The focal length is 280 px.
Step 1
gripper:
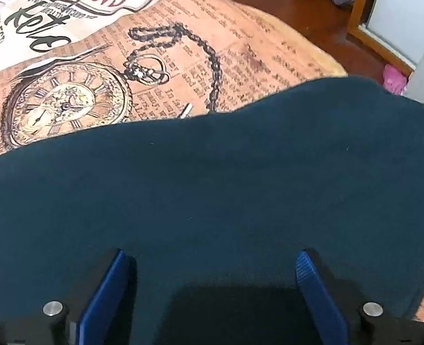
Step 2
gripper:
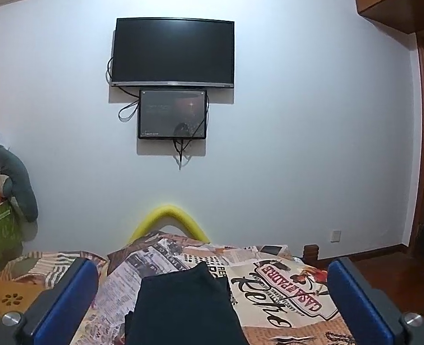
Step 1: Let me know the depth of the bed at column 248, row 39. 27.2 centimetres.
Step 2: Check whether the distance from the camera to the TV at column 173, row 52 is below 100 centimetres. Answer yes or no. No.
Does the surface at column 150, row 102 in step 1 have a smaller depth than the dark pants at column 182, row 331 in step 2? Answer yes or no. Yes.
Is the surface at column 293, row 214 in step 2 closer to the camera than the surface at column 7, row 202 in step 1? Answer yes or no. No.
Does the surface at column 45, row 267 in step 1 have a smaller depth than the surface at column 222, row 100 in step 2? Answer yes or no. Yes.
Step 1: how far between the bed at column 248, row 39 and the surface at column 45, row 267 27.5 centimetres.
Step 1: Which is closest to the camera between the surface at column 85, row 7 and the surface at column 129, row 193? The surface at column 129, row 193.
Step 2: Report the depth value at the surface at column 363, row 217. 200.0 centimetres.
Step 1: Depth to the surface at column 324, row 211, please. 14.4 centimetres.
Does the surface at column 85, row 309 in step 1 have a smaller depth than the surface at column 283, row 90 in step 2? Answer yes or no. Yes.
